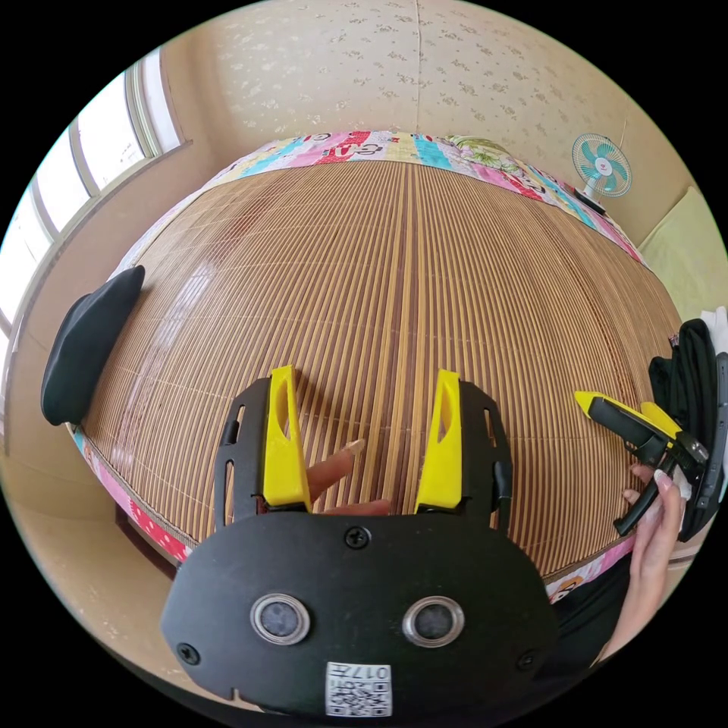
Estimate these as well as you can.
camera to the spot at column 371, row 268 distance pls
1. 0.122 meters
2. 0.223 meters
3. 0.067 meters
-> 2.
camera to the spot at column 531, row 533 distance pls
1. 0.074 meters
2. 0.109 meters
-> 2.
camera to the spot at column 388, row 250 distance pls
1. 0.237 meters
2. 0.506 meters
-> 1.
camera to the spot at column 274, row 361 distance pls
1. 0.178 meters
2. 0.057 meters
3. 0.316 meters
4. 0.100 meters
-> 1.
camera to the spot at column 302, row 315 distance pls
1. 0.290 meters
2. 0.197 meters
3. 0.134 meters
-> 2.
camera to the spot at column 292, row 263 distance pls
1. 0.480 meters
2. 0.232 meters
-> 2.
